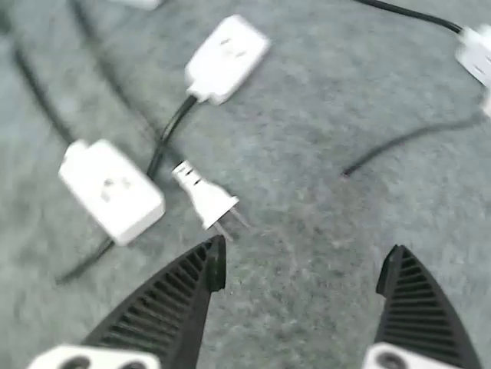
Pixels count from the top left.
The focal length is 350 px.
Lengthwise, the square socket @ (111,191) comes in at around 6.1 cm.
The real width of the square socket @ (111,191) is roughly 3.3 cm.
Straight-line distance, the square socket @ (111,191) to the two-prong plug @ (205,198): 5.1 cm.
